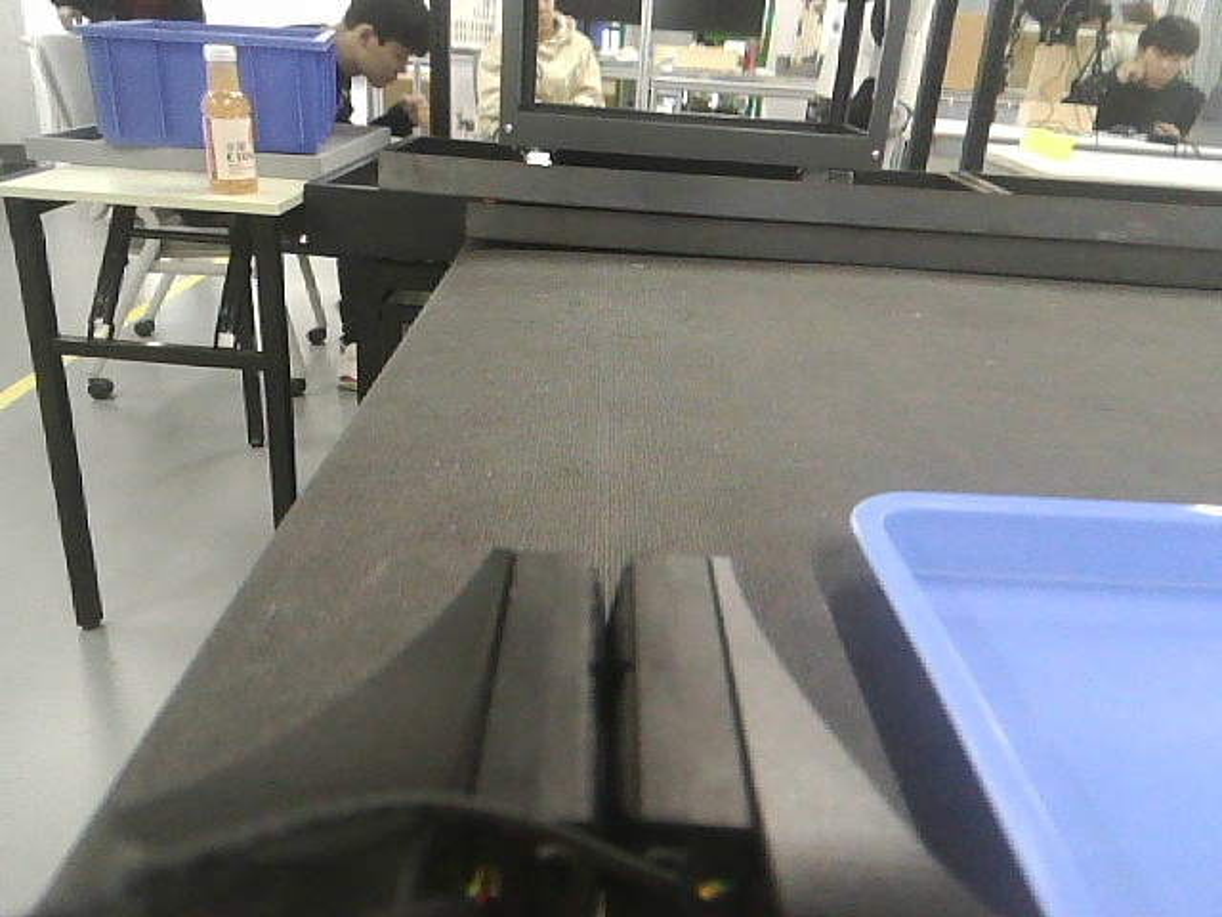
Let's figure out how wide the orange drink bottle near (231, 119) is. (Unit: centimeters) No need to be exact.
6 centimeters.
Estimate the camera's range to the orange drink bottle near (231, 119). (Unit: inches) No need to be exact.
49 inches.
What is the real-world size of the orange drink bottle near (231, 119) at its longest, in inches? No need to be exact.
7 inches.
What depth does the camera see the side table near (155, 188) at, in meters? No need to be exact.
1.29 meters.
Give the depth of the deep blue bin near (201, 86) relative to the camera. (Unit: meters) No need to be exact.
1.31 meters.
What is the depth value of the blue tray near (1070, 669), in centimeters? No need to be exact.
37 centimeters.
